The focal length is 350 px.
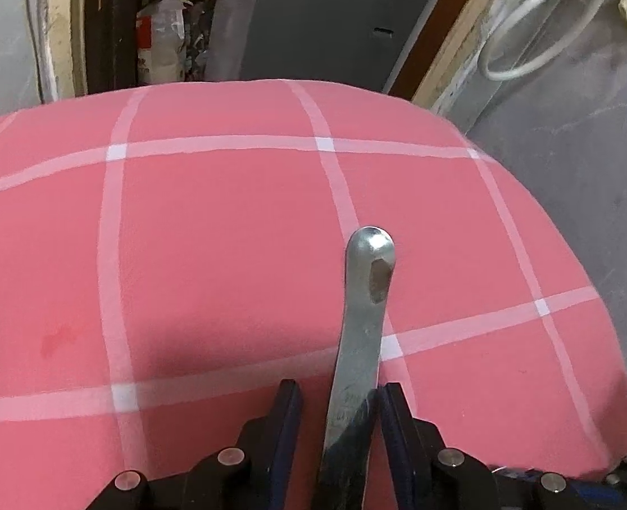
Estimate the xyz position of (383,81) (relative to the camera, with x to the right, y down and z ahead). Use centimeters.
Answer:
(21.4, -57.4, 102.0)

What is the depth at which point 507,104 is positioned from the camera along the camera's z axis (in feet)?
2.01

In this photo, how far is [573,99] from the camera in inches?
18.18

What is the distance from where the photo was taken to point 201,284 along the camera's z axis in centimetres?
12.3

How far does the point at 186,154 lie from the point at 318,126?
0.233 ft

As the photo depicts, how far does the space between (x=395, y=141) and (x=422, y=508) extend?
0.18 metres

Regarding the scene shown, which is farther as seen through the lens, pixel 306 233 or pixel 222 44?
pixel 222 44

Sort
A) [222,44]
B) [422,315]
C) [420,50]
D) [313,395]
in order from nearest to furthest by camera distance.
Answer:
[313,395]
[422,315]
[420,50]
[222,44]

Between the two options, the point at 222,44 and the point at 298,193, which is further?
the point at 222,44

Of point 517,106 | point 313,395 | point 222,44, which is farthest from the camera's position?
point 222,44

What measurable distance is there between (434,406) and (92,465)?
0.426 feet

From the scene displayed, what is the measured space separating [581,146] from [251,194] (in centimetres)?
62.5

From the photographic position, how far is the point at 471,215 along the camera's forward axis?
0.574ft

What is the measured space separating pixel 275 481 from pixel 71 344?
0.291 feet

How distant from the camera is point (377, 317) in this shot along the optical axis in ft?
0.43

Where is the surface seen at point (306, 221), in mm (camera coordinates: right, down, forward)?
(-3, -14, 147)

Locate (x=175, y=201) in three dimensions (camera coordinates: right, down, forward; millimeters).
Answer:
(-57, -24, 135)

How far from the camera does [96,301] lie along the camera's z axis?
110 millimetres

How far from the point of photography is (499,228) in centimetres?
17.7

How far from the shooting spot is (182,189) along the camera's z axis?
5.43 inches

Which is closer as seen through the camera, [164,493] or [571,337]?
[164,493]

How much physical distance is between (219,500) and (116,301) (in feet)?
0.27

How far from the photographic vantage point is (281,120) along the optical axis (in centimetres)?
17.5
